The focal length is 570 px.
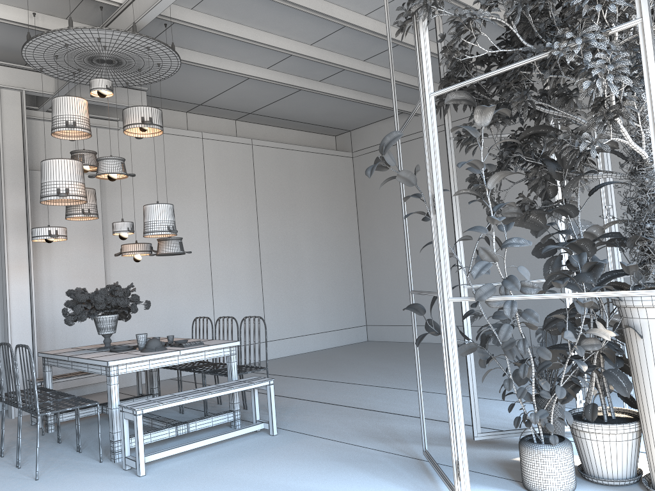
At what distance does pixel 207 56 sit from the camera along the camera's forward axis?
7.34 m

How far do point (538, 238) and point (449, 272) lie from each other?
6.33 meters

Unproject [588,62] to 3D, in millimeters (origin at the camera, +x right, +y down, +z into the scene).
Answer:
(1137, -797, 2468)

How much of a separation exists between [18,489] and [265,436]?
6.08 ft

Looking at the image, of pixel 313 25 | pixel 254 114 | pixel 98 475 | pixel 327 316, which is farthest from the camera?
pixel 327 316

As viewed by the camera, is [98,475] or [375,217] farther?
[375,217]

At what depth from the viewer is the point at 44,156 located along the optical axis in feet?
24.9

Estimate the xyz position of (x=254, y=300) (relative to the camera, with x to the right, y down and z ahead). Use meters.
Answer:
(-1.24, 0.95, 9.70)

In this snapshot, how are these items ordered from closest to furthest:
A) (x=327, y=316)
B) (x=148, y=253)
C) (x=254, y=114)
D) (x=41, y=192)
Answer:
(x=41, y=192), (x=148, y=253), (x=254, y=114), (x=327, y=316)

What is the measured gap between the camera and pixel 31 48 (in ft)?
17.4

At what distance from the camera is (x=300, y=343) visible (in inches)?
405

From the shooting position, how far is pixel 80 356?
16.3 ft

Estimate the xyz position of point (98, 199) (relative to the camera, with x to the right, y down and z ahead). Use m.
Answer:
(-3.17, -0.64, 7.87)

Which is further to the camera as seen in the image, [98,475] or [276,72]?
[276,72]

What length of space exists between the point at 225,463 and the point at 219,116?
7102 millimetres

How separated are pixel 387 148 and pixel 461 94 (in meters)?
0.59

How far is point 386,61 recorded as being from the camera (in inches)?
318

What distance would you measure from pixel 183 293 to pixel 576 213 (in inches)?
259

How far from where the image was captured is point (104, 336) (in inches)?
216

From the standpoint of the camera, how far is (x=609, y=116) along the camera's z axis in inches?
104

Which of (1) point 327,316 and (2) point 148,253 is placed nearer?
(2) point 148,253

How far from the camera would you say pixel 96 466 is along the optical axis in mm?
4367

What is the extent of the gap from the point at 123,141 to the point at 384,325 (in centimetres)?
585
